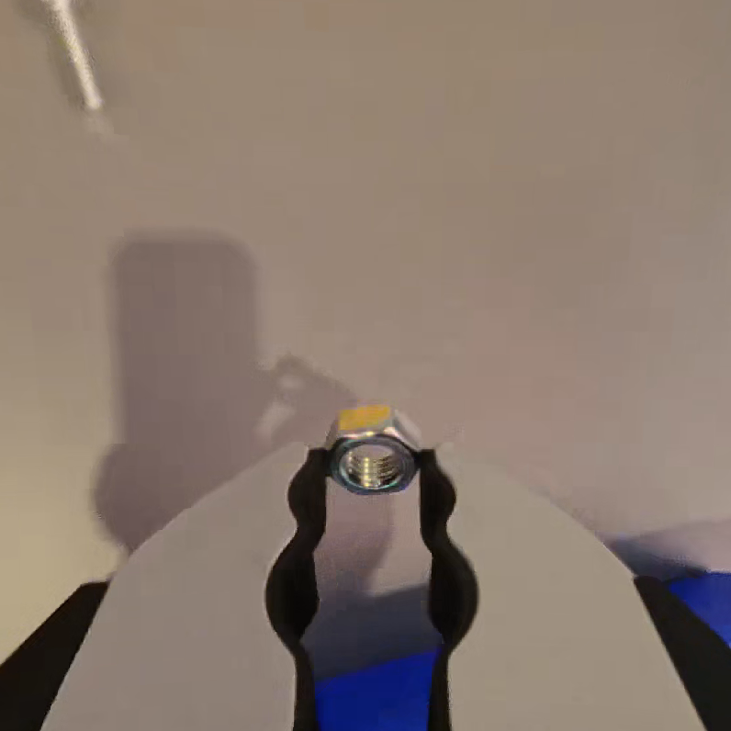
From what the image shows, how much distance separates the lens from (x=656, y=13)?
1.160 feet

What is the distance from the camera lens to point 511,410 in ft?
1.013

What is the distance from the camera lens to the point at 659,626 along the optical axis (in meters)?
0.083

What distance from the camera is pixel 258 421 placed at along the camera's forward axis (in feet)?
0.903

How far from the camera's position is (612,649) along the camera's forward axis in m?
0.080

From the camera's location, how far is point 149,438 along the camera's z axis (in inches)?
10.31

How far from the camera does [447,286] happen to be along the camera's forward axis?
0.306 meters

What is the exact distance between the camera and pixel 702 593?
0.936ft
